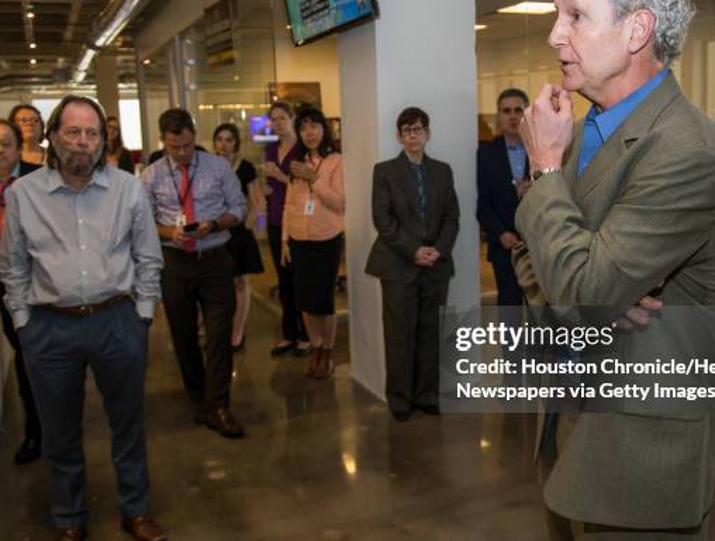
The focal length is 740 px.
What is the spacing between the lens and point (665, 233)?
3.70ft

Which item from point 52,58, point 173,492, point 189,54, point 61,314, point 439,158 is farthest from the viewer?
point 52,58

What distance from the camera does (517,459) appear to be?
3605mm

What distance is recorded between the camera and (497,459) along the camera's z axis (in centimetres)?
361

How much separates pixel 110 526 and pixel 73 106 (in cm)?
175

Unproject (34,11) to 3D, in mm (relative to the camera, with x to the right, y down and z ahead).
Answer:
(-5216, -4171, 11801)

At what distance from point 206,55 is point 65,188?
5.68 m

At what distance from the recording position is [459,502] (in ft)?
10.6

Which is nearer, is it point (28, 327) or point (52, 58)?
point (28, 327)

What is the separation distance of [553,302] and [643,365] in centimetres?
20

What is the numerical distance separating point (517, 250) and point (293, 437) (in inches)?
108

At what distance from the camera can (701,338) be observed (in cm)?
124

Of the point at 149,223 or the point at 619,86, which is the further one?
the point at 149,223

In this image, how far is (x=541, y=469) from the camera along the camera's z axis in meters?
1.52

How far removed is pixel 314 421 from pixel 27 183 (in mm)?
2101

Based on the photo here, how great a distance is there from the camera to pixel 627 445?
126 cm

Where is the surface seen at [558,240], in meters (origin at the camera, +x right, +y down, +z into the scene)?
(0.32, -0.05, 1.17)

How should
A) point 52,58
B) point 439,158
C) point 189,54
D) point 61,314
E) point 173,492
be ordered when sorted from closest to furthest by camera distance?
1. point 61,314
2. point 173,492
3. point 439,158
4. point 189,54
5. point 52,58

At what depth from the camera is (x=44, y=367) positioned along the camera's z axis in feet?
9.07

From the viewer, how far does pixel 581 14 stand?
1252mm

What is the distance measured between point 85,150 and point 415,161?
1896 mm

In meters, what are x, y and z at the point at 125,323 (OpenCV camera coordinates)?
(-0.89, 0.20, 2.85)
